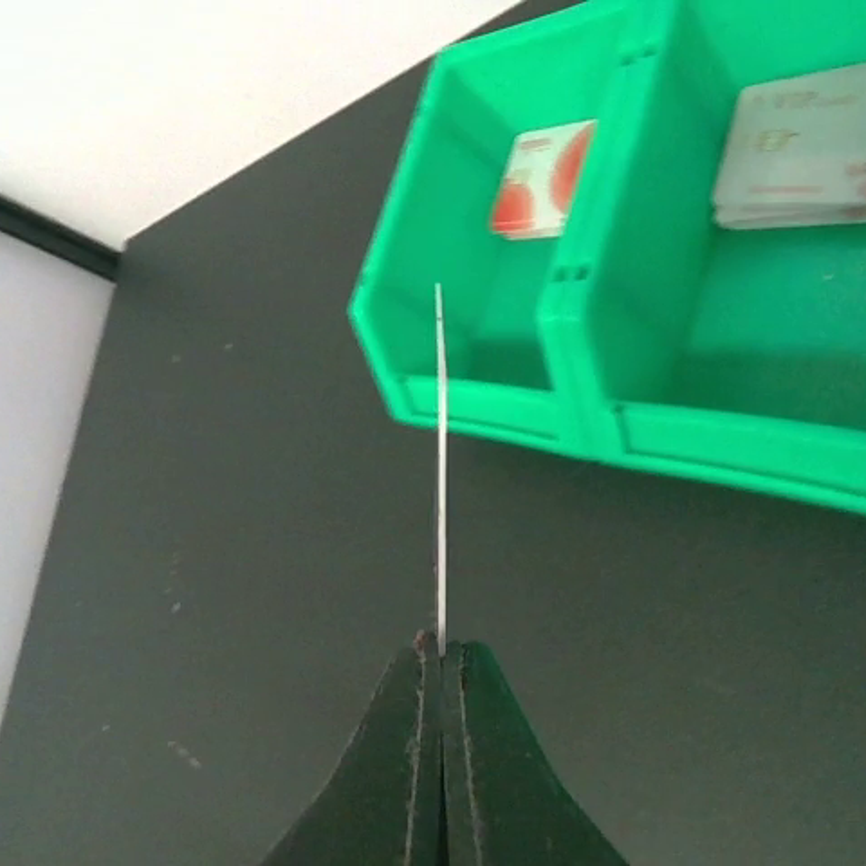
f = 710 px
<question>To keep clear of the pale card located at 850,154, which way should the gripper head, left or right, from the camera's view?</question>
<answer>left</answer>
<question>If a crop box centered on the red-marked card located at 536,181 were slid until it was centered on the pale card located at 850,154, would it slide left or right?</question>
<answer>right</answer>
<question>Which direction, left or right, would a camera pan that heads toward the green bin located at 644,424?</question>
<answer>right</answer>
